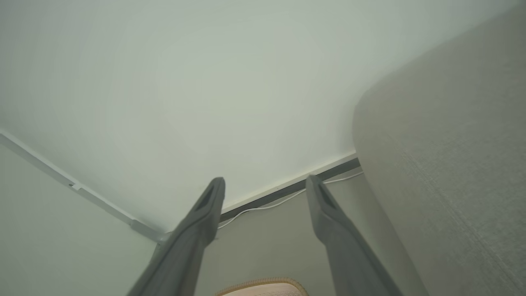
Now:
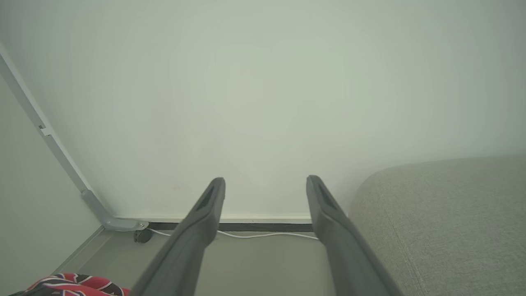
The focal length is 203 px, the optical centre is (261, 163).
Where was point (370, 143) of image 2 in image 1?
[351, 71]
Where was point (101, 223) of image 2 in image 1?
[156, 242]
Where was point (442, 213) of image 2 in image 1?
[423, 103]
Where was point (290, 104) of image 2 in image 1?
[262, 69]
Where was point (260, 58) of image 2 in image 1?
[217, 39]
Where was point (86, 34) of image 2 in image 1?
[67, 90]
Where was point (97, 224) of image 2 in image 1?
[153, 243]
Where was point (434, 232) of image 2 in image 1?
[419, 122]
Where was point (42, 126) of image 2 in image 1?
[72, 183]
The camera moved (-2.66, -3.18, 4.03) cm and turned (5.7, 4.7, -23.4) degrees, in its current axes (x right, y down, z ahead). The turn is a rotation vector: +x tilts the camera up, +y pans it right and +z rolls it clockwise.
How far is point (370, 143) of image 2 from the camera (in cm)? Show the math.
In image 1: (351, 71)
Lens distortion: small
Corrected for the turn = (351, 71) rotated by (-5.7, -4.7, 23.4) degrees = (353, 133)
Parallax in x = 353 - 370 = -17 px
Pixels from centre = 353 - 261 = 92 px
Depth = (focal length × move right - pixels from centre × move ahead) / parallax = (203 × (-2.66) - 92 × 4.03) / (-17) = (-539.98 - 370.76) / (-17) = -910.74 / (-17) = 53.6 cm
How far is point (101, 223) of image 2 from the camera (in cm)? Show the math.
In image 1: (156, 242)
Lens distortion: small
Corrected for the turn = (156, 242) rotated by (-5.7, -4.7, 23.4) degrees = (100, 214)
Parallax in y = 214 - 223 = -9 px, too small to triangulate
Estimated depth ≈ 84.7 cm
